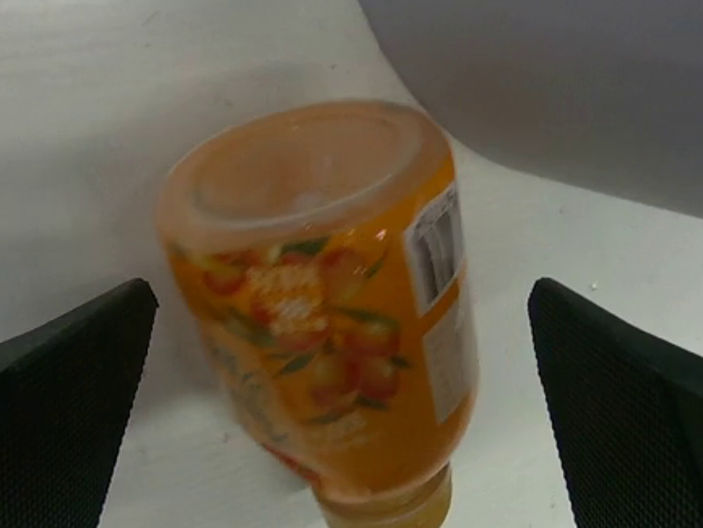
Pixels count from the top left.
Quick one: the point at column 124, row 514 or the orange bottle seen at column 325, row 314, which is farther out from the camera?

point at column 124, row 514

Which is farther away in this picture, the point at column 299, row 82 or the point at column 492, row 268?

point at column 492, row 268

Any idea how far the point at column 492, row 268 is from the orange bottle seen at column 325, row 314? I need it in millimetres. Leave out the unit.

115

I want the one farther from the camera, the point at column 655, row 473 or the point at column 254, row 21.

point at column 254, row 21

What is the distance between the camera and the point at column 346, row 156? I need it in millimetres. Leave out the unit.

129

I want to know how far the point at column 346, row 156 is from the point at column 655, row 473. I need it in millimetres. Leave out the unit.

78

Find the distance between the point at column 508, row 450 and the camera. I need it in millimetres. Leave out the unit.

239

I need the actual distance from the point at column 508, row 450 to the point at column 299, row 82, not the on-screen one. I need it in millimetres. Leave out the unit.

156

